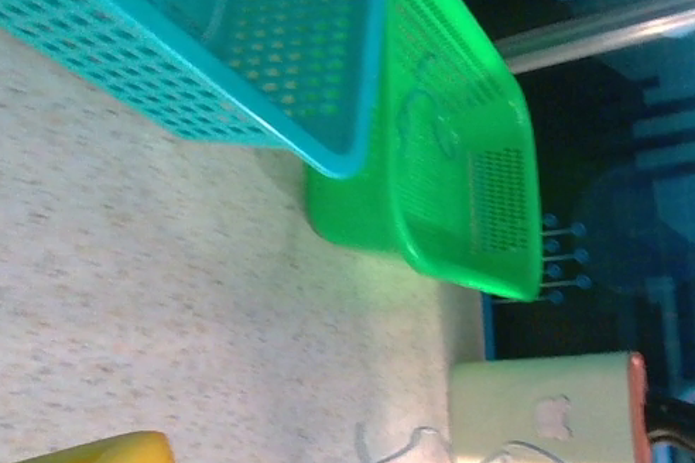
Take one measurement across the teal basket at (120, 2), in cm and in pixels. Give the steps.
Real span ≈ 17.3 cm
Edge pixels: (38, 50), (379, 50)
Span in pixels = 379 - 38 = 341 px
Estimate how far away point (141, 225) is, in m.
0.296
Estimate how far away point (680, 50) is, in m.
0.728
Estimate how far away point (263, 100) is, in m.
0.236
